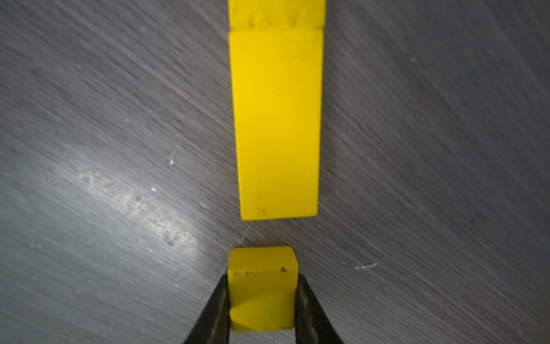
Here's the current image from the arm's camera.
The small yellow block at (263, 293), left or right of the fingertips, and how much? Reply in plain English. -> For the fingers to line up with the small yellow block at (263, 293), the hand should shift 0.2 centimeters left.
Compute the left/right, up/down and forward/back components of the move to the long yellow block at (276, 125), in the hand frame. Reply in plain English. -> For the tool tip to get to the long yellow block at (276, 125), move it 0.3 centimeters right, 7.2 centimeters up and 0.2 centimeters forward.
